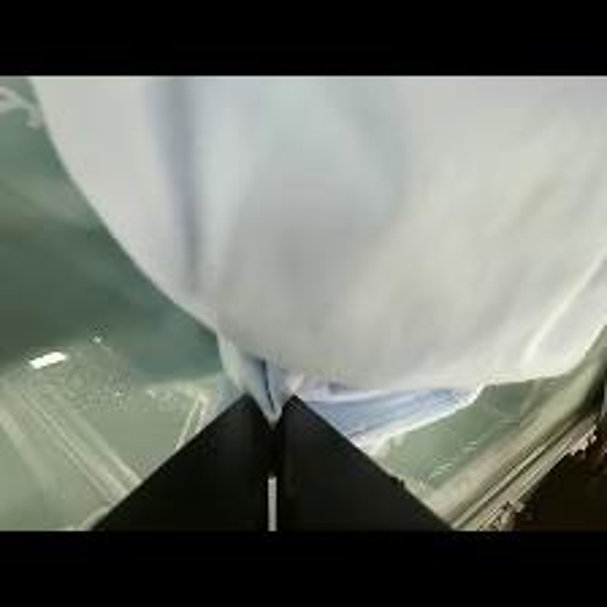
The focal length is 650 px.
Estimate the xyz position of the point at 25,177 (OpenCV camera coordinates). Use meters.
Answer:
(-0.053, -0.028, 0.133)

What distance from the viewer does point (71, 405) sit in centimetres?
17.0

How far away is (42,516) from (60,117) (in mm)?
110

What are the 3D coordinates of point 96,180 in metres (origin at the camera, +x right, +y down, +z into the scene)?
(-0.041, -0.029, 0.143)

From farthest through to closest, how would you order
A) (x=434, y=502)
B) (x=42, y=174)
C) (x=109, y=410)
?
(x=434, y=502) > (x=109, y=410) > (x=42, y=174)

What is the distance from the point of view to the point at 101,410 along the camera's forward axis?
0.178 metres

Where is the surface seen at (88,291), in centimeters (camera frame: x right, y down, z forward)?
(-4.7, -0.5, 15.6)

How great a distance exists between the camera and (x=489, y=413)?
0.392 metres

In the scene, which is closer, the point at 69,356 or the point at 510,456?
the point at 69,356

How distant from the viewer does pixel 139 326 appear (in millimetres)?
171

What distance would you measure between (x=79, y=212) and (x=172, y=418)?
0.076m

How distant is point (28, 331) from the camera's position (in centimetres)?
15.0

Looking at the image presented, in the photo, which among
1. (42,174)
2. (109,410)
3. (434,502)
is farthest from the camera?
(434,502)

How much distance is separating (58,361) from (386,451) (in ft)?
0.641

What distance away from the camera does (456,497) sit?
42.5 centimetres

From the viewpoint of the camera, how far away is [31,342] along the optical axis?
0.499 feet

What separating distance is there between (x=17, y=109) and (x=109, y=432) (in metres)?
0.094

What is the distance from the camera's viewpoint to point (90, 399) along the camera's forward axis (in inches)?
6.82

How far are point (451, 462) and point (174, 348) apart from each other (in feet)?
0.827

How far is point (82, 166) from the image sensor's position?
0.140m

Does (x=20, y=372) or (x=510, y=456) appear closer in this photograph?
(x=20, y=372)

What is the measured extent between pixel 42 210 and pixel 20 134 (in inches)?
0.65
